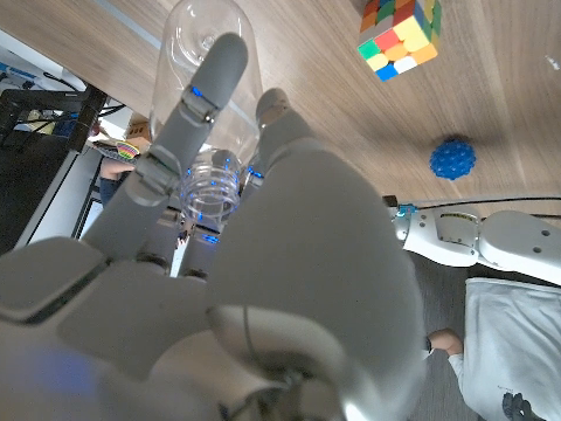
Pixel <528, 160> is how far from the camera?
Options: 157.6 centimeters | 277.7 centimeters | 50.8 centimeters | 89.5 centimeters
50.8 centimeters

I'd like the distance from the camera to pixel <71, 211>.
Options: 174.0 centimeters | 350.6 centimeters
174.0 centimeters

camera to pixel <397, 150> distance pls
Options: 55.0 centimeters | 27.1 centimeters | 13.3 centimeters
55.0 centimeters

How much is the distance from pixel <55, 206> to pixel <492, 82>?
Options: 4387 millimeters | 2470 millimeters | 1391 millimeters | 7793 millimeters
2470 millimeters

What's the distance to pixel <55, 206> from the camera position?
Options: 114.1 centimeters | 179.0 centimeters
179.0 centimeters

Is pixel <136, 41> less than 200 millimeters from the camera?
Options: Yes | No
No

